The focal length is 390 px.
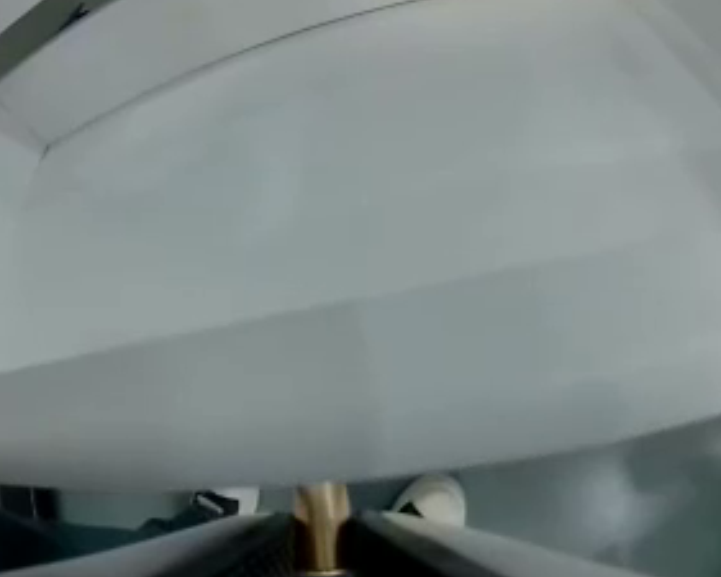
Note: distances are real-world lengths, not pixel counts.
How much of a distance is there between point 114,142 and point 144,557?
0.966 feet

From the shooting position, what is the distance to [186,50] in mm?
253

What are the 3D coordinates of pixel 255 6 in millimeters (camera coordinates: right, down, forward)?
(-69, -198, 235)

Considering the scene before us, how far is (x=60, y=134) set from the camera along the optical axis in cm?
28.8

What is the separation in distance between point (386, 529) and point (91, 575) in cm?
7.0

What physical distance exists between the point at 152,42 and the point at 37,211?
16.2cm

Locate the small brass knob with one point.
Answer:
(322, 509)

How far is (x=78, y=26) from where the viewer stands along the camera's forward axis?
0.718 ft

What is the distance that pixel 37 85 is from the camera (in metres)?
0.245

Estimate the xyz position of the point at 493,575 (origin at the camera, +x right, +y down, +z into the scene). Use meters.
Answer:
(0.028, 0.056, 0.063)

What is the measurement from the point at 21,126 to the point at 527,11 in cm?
41.2

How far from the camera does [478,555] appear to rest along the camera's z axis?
0.239 feet

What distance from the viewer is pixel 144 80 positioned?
266 millimetres

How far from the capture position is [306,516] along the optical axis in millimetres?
98

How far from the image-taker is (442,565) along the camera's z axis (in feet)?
0.226
